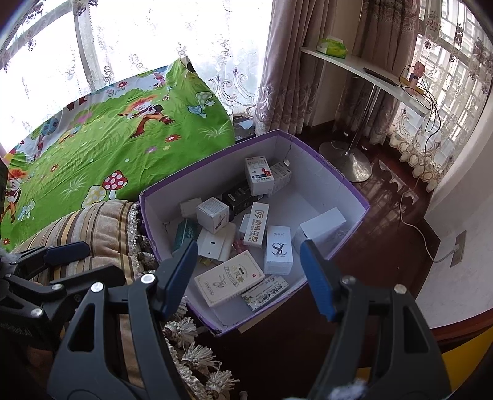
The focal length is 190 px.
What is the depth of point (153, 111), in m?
0.451
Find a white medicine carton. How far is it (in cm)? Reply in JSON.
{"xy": [259, 175], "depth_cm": 34.4}
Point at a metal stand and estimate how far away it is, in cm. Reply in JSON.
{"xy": [354, 66], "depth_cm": 62.3}
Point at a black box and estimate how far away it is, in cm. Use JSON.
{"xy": [239, 195], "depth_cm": 36.5}
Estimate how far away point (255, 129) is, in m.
1.201
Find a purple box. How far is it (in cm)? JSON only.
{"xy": [210, 166], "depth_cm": 33.5}
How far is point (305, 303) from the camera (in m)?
0.730
